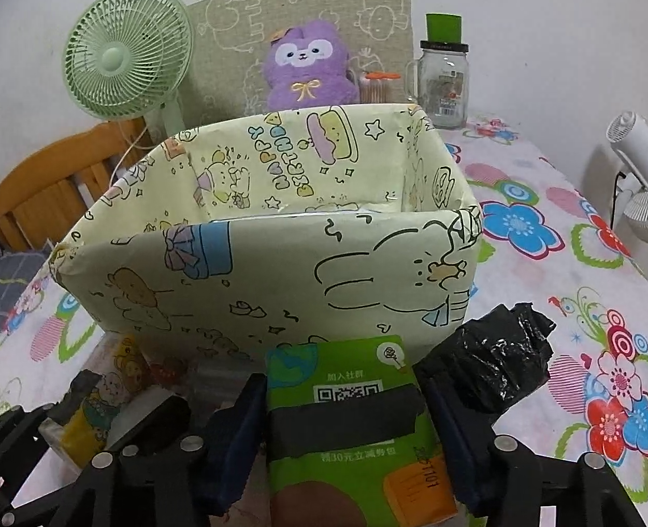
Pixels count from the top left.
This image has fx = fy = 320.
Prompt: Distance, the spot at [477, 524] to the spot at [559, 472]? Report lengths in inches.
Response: Just about 2.8 inches.

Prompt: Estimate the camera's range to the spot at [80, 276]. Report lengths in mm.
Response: 114 millimeters.

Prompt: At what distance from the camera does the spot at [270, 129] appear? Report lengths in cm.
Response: That's 21.5 centimeters.

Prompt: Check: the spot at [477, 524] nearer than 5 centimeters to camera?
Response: No

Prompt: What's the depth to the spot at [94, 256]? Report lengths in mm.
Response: Roughly 108 millimeters.

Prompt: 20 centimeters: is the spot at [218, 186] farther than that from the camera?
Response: Yes

